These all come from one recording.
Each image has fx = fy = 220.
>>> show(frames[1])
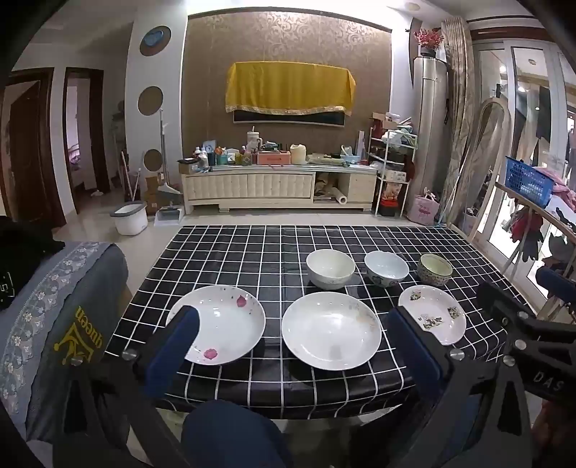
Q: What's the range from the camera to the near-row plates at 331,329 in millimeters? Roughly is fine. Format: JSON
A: {"result_mm": 389}
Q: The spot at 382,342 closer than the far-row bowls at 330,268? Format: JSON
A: {"result": true}
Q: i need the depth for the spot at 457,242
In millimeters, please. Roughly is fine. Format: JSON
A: {"result_mm": 721}
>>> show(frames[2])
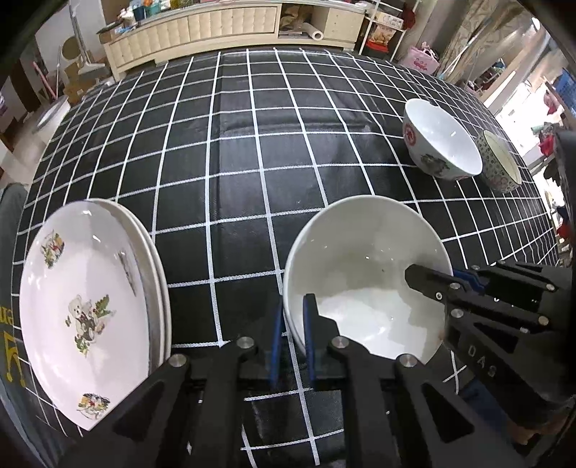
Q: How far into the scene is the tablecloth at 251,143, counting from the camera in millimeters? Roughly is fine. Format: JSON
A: {"result_mm": 203}
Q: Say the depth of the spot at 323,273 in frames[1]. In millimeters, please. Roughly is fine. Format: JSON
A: {"result_mm": 526}
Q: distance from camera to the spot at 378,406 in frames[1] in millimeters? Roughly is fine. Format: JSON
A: {"result_mm": 285}
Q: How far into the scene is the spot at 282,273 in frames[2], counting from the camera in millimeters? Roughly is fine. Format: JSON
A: {"result_mm": 165}
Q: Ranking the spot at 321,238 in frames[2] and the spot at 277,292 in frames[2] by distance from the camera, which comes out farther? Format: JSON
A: {"result": "spot at 277,292 in frames[2]"}
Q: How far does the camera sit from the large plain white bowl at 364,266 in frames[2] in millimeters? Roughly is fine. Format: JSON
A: {"result_mm": 160}
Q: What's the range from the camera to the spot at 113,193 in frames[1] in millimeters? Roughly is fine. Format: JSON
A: {"result_mm": 2473}
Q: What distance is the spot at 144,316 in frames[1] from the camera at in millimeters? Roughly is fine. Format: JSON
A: {"result_mm": 376}
